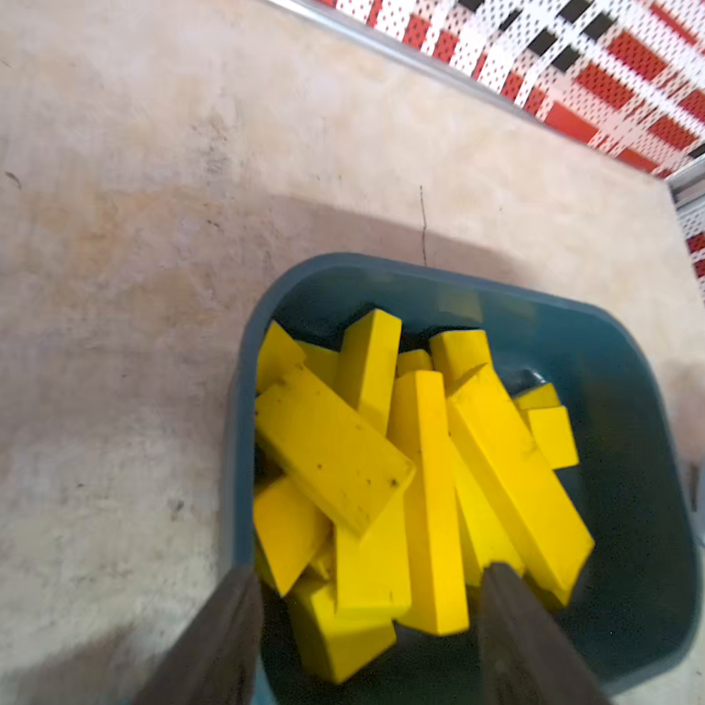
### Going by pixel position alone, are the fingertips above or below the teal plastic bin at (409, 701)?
Above.

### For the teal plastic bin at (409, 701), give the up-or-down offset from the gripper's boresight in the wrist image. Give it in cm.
Down: 11.5cm.

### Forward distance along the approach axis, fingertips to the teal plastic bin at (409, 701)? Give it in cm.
3.9cm.

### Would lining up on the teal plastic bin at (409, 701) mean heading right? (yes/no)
Yes.

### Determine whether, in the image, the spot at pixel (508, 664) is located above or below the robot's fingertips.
Below.

